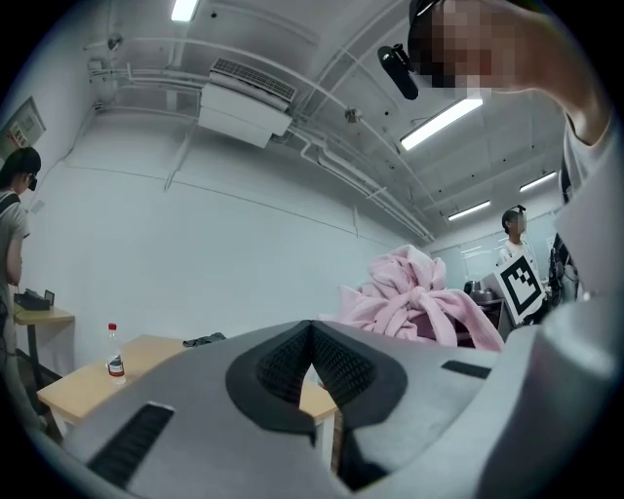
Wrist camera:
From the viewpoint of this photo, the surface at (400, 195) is 3.28 metres away.
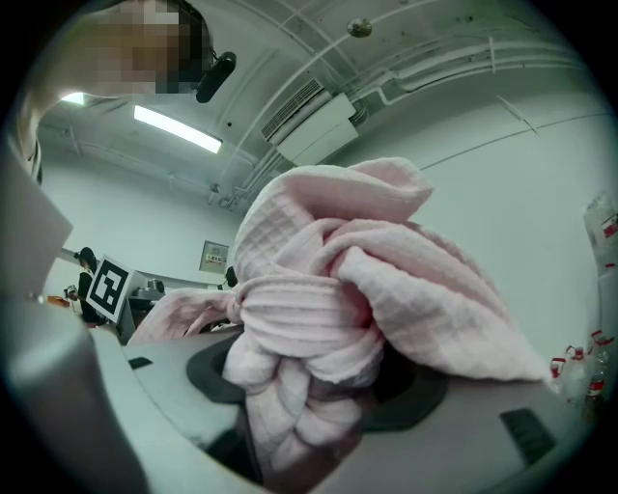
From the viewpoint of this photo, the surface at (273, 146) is 1.76 metres away.
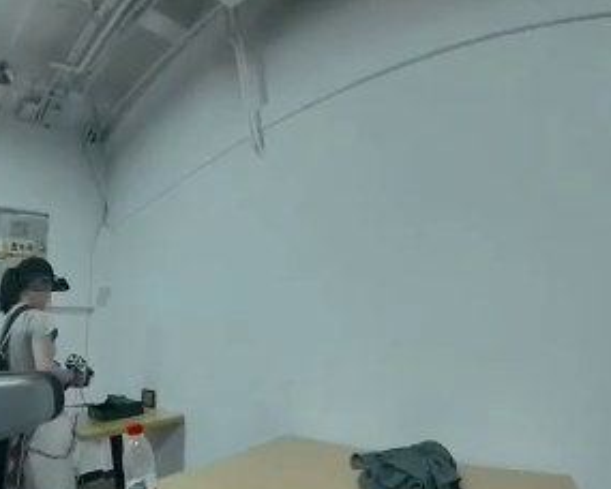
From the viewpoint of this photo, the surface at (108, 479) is 1.83 metres away.
